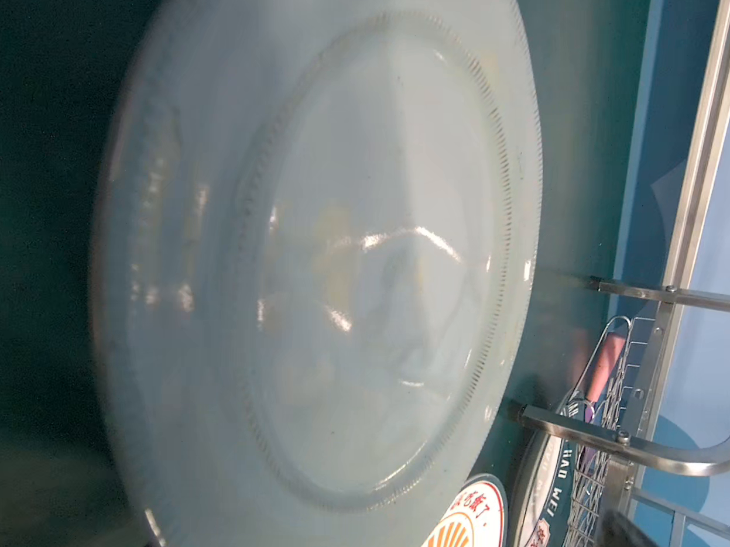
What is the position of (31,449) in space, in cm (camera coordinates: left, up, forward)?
(6.8, -3.4, 8.4)

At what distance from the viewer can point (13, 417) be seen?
0.266ft

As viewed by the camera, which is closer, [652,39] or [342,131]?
[342,131]

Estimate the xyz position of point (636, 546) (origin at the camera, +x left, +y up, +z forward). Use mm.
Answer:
(-53, -50, 69)

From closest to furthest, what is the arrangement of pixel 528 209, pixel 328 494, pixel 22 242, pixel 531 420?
pixel 22 242 < pixel 328 494 < pixel 528 209 < pixel 531 420

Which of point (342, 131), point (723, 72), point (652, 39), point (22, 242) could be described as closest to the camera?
point (22, 242)

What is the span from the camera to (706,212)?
1.532 feet

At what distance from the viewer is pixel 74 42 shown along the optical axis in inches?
3.16

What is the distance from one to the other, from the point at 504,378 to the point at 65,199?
22.1 cm

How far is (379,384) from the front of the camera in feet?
0.474

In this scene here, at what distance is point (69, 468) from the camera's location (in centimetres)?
8.9

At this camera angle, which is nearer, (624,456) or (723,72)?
(624,456)

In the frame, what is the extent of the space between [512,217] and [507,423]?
0.553ft

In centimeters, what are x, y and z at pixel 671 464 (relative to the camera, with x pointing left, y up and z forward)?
(-19.8, -11.5, 22.9)

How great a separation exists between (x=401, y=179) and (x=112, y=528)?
11.9cm

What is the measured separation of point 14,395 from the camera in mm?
81

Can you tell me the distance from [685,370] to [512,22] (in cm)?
63.4

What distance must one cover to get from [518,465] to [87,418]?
33.3cm

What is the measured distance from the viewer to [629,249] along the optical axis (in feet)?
1.733

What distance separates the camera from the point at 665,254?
1.596ft

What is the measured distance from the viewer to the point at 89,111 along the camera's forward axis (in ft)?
0.271

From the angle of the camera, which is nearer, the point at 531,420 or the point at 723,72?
the point at 531,420

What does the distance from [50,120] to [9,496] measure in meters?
0.069
